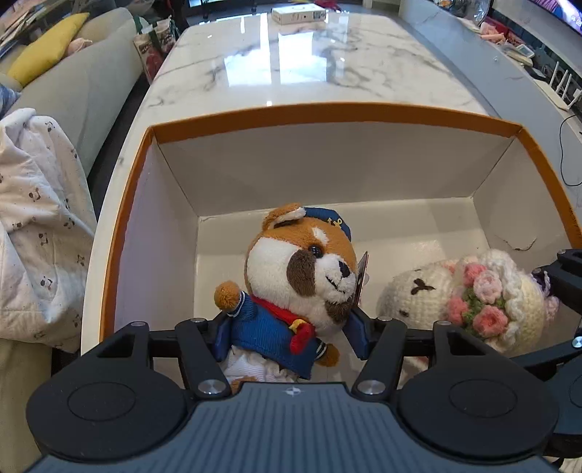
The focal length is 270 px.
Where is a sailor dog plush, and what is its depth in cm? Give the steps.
Location: (291, 276)
Edges: (214, 301), (355, 285)
Size in pixels = sqrt((355 - 214)^2 + (301 - 285)^2) = 142 px
Physical size: about 6.5 cm
Distance = focal length * physical size / size in pixels = 270 * 6.5 / 142 = 12.4 cm
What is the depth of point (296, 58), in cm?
39.5
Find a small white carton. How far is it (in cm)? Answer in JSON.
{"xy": [298, 14], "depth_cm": 47.0}
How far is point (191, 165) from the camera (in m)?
0.181
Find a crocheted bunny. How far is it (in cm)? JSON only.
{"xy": [469, 299], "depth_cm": 12.7}
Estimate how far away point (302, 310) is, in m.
0.120
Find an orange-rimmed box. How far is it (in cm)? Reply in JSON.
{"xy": [326, 112], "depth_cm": 15.6}
